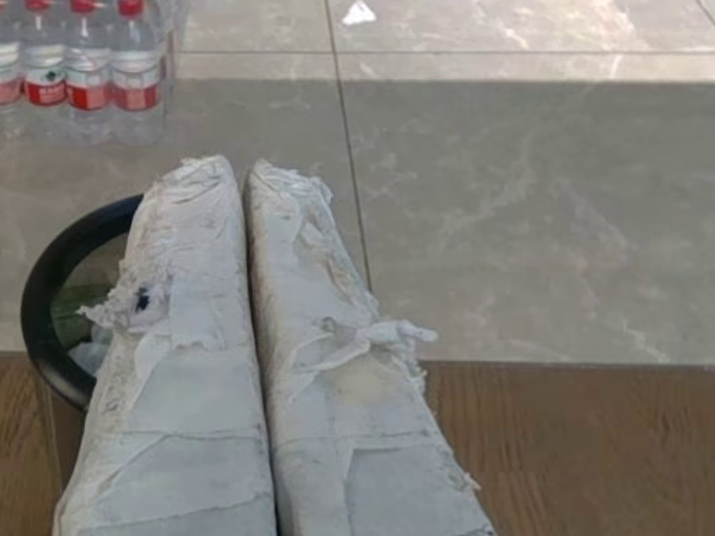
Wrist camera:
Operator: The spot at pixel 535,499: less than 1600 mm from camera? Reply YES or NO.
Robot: YES
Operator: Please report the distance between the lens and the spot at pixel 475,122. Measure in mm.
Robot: About 1324 mm.
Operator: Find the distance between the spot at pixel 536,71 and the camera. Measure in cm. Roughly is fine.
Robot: Roughly 144 cm.
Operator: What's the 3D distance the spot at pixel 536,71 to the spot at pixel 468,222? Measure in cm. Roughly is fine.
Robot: About 39 cm, straight-line.
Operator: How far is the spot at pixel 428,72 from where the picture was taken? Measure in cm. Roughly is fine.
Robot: Roughly 141 cm.
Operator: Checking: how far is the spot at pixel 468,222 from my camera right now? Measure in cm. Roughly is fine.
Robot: 117 cm or so.
